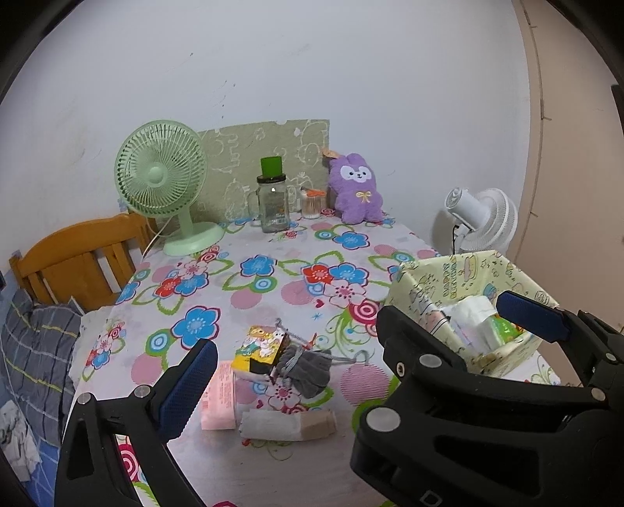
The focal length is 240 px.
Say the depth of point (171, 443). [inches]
about 6.9 inches
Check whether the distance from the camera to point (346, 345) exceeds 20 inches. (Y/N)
N
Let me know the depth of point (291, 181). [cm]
about 67.7 centimeters
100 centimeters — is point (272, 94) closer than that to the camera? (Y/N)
Y
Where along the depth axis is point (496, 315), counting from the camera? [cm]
about 23.6 centimeters
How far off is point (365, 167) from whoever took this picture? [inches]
about 25.0 inches
